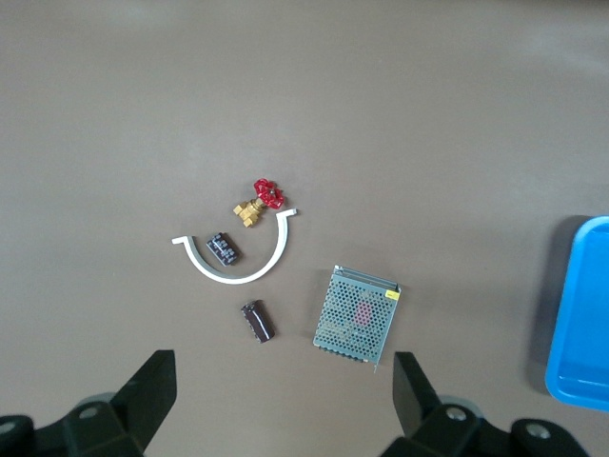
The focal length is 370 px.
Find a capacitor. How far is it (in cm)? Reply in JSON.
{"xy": [257, 322], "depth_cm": 56.7}
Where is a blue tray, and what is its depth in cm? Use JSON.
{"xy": [580, 324], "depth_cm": 52.2}
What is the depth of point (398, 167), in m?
0.54
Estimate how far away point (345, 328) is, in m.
0.54
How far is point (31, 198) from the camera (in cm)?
62.7
